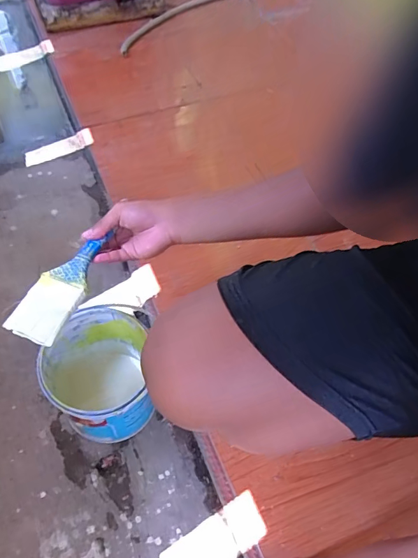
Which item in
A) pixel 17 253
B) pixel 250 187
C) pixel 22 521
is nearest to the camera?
pixel 250 187

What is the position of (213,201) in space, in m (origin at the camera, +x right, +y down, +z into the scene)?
(0.004, -0.102, 0.552)

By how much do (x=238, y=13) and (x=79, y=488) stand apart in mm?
1688

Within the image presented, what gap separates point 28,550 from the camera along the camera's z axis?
24.08 inches

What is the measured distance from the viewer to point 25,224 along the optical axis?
37.03 inches

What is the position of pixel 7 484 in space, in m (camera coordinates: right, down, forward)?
(-0.349, 0.358, 0.661)

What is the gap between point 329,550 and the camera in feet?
2.02

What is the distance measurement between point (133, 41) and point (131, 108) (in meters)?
0.36

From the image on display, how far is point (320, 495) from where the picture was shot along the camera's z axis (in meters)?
0.66

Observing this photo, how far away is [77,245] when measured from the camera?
0.94 metres

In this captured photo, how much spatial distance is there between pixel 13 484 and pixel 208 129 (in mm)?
999

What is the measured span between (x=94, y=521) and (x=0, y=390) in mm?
302

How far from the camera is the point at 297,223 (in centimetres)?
57.2

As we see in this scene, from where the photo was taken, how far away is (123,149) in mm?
1134

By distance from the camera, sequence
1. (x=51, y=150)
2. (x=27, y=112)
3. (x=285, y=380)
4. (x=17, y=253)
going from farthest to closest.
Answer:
1. (x=27, y=112)
2. (x=51, y=150)
3. (x=17, y=253)
4. (x=285, y=380)

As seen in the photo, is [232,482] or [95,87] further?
[95,87]

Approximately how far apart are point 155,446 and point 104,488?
0.11m

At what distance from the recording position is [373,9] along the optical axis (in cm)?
185.6

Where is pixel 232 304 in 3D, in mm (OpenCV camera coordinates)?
(19, 21, 336)

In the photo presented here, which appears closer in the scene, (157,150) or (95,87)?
(157,150)

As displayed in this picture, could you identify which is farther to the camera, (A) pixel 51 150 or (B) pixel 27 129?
(B) pixel 27 129

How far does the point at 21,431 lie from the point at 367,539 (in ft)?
2.03

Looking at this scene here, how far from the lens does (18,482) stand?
0.67 meters
